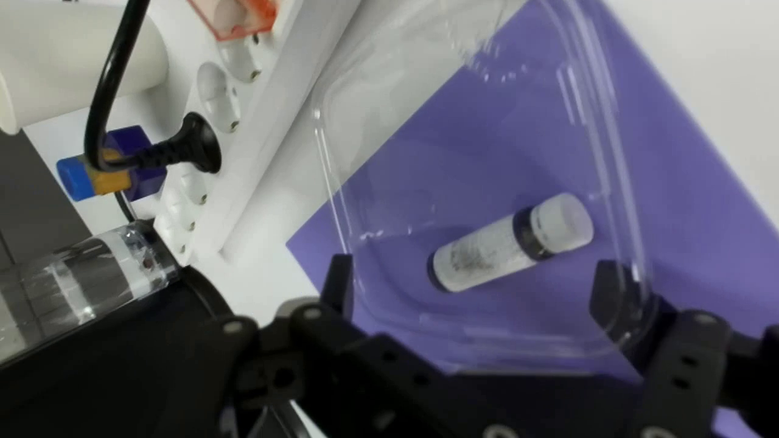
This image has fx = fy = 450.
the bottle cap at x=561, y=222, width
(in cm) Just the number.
2.3
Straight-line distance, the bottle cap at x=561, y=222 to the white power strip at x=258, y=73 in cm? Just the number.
16.4
